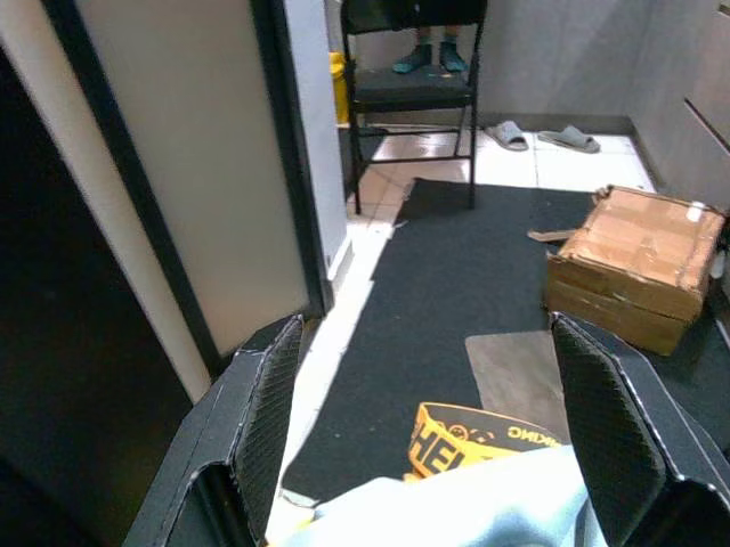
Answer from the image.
range the light blue cloth at (456, 501) to the yellow printed bag at (478, 439): 6.0 inches
line length point (528, 364) to point (400, 389): 11.4 inches
the yellow printed bag at (478, 439) depth (from camera): 12.8 inches
the light blue cloth at (456, 501)/point (528, 364) farther from lens: point (528, 364)
point (696, 351) z-depth: 40.8 inches
